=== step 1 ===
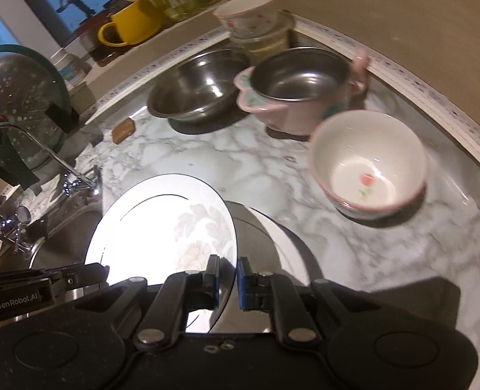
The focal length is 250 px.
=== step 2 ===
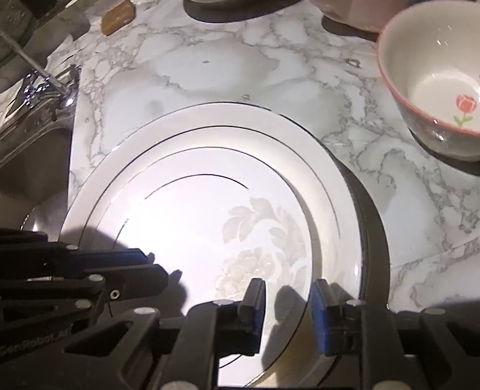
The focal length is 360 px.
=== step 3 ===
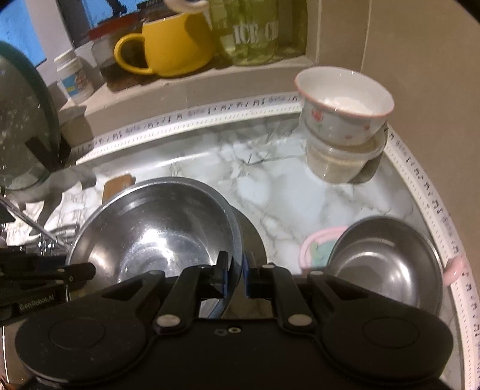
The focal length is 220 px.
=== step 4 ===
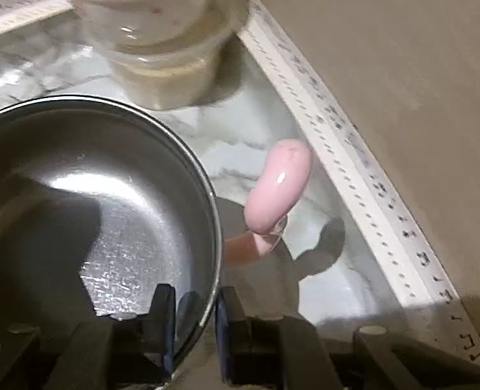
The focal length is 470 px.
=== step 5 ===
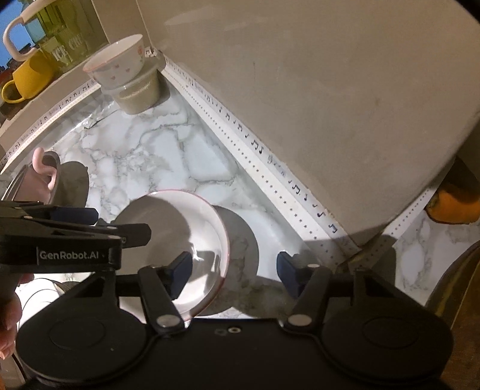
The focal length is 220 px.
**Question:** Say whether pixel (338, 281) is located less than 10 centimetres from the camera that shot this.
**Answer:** Yes.

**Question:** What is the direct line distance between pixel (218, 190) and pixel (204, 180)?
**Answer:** 2.4 centimetres.

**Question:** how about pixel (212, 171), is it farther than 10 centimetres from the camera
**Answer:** Yes.

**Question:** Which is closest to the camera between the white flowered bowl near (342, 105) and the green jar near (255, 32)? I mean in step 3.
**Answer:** The green jar.

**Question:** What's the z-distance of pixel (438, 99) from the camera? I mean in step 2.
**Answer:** 21.7 centimetres.

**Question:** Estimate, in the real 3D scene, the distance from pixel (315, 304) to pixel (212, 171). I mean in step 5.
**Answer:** 22.2 centimetres.

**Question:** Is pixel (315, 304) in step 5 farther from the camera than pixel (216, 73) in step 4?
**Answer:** No.

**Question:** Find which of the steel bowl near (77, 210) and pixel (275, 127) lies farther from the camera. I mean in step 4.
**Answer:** Pixel (275, 127).

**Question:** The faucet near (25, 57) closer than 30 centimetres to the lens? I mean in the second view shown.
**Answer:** No.

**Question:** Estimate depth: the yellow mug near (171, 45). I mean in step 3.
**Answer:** 20.4 centimetres.

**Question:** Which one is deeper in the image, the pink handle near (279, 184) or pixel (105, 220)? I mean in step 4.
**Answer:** Pixel (105, 220).

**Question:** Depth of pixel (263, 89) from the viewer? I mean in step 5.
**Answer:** 13.3 centimetres.

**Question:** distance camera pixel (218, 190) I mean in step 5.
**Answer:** 25.3 centimetres.

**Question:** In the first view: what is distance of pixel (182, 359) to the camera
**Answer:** 4.7 centimetres.

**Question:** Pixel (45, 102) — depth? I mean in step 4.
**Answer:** 16.5 centimetres.

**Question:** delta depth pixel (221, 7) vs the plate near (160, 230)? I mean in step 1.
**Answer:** 18.3 centimetres.

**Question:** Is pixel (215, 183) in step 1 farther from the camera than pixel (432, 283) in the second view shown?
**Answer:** Yes.

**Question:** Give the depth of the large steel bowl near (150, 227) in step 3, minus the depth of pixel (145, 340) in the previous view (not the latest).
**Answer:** 10.4 centimetres.

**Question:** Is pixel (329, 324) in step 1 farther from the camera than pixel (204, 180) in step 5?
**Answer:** No.

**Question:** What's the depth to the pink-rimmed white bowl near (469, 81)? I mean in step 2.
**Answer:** 21.0 centimetres.

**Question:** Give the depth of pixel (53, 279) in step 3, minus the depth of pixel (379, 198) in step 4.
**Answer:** -13.0 centimetres.

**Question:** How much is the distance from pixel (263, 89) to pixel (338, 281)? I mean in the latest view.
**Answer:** 12.2 centimetres.

